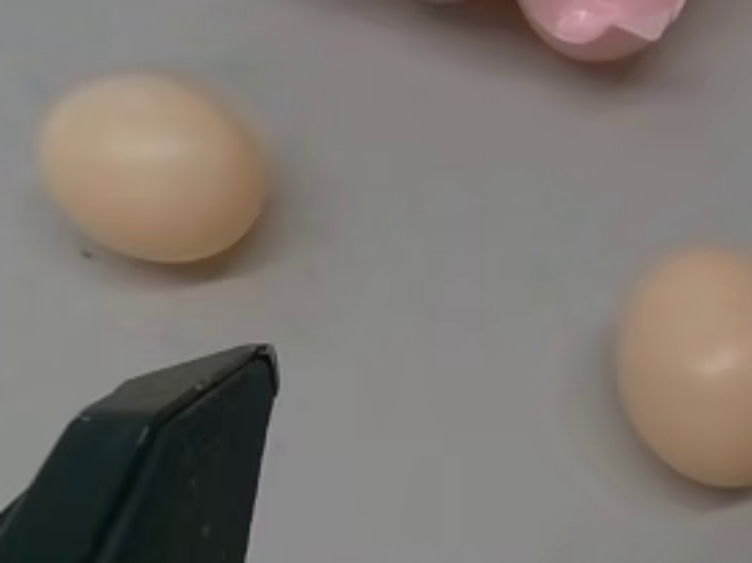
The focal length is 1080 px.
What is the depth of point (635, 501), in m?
0.209
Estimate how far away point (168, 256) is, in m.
0.223
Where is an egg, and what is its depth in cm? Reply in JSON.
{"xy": [714, 339], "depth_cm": 19.6}
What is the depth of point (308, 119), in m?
0.261
